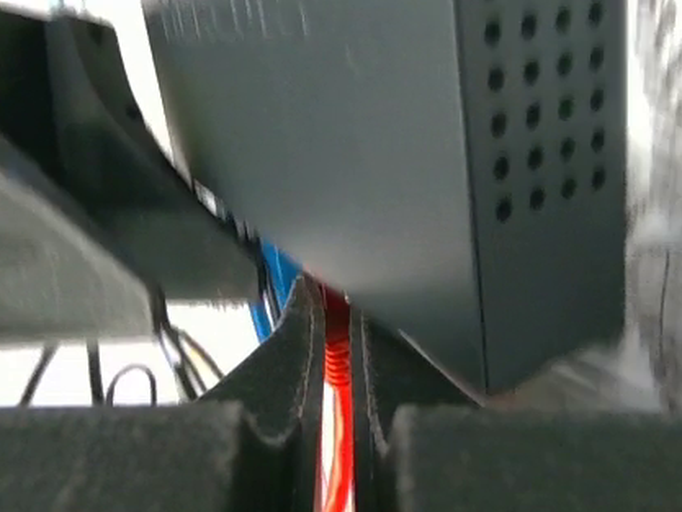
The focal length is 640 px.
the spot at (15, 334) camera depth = 0.155 metres
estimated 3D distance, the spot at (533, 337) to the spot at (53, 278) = 0.113 metres
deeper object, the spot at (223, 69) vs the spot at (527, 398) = the spot at (223, 69)
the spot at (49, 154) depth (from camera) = 0.206 metres
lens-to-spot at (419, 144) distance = 0.076 metres
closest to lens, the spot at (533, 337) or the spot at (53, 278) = the spot at (533, 337)
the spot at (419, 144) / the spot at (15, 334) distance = 0.122 metres
